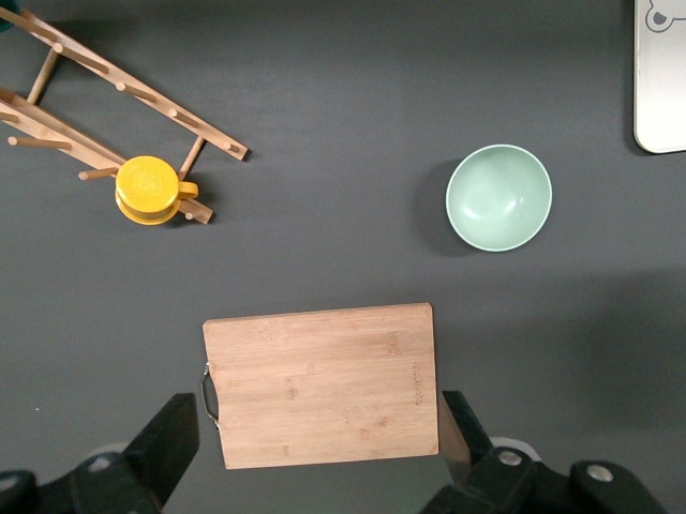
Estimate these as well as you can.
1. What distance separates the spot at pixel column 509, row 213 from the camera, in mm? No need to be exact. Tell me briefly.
566 millimetres, roughly.
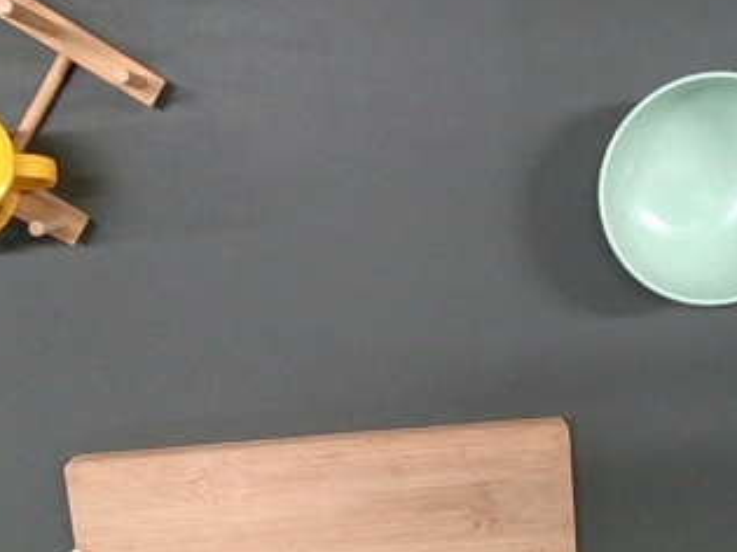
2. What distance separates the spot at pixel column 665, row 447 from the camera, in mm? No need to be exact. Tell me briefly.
599 millimetres, roughly.
